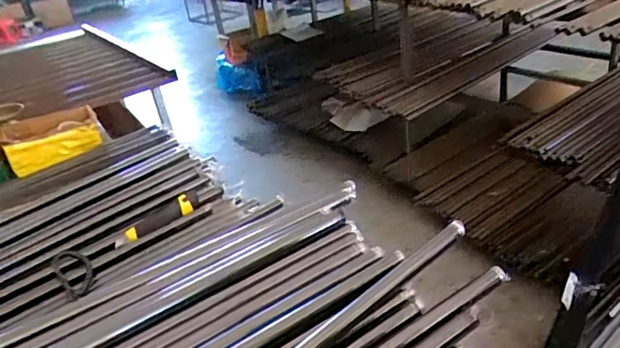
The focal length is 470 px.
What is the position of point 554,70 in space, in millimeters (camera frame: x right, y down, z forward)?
(1324, -561, 2513)

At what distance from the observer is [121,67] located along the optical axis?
188.4 cm

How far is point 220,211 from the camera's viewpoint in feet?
2.850

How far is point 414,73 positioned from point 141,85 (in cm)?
121.6

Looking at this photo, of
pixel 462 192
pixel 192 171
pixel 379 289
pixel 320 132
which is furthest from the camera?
pixel 320 132

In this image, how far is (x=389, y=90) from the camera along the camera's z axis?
80.27 inches

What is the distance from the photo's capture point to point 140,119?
1991 mm

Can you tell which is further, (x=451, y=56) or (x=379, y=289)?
(x=451, y=56)

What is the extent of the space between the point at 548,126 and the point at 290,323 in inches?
48.74

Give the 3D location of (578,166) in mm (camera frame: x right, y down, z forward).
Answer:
(759, -21, 1310)

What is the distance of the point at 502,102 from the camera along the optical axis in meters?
2.398

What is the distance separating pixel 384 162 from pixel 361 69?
2.623 feet

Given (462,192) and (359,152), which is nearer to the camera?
(462,192)

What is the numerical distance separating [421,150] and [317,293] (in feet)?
6.362

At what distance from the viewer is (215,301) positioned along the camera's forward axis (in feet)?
1.983

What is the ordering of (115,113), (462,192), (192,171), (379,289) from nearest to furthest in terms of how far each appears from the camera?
(379,289) < (192,171) < (462,192) < (115,113)

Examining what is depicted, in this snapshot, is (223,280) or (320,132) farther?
(320,132)

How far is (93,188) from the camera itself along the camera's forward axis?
0.919m

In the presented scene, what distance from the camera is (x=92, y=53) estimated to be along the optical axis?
77.72 inches

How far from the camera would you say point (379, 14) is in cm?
229.9

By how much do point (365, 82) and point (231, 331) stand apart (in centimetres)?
178.6

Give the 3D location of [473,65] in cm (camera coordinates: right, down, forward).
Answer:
(70.8, -47.0, 201.6)

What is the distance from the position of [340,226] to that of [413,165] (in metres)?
1.896
